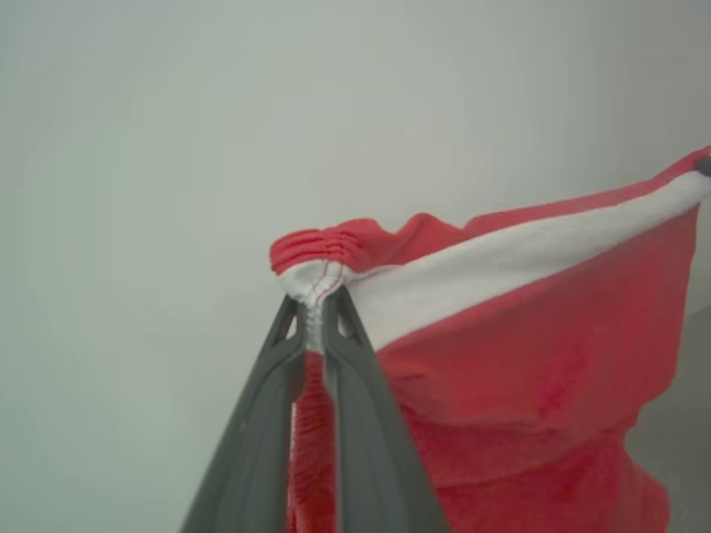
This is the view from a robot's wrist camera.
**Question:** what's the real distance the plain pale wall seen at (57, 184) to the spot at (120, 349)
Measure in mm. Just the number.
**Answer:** 169

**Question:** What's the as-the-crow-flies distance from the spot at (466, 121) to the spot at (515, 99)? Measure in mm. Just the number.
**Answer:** 77

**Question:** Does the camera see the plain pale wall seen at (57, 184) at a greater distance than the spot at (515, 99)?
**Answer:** no

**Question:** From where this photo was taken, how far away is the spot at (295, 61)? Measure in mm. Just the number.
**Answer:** 353

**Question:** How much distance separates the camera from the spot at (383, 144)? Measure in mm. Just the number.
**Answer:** 413

